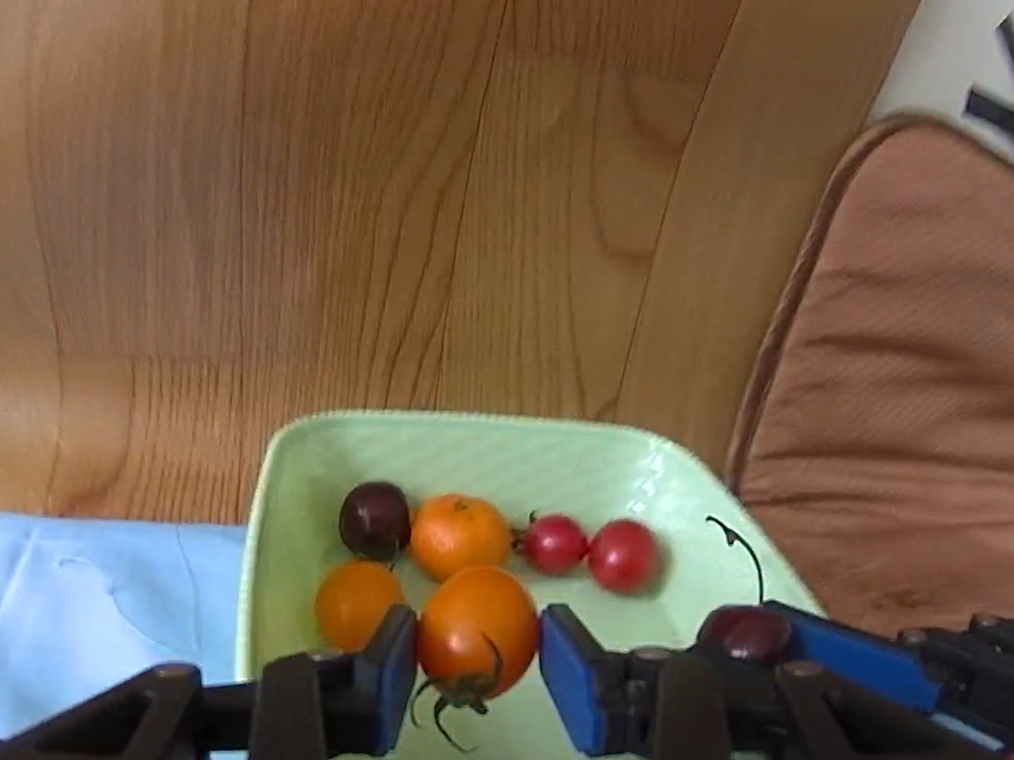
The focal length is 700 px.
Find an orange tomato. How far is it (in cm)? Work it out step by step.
Position in the image: (459, 533)
Endpoints: (410, 547), (505, 519)
Span in pixels = sqrt((505 - 410)**2 + (547 - 519)**2) = 99 px
Physical span ~ 3.6 cm
Distance from the camera = focal length * physical span / span in pixels = 700 * 3.6 / 99 = 25.5 cm
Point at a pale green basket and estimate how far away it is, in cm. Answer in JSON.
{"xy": [598, 473], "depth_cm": 28.9}
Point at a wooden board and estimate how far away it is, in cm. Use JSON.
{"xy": [143, 145], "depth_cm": 21.7}
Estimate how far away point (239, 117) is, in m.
0.219
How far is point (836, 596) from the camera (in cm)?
27.9
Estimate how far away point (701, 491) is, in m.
0.267
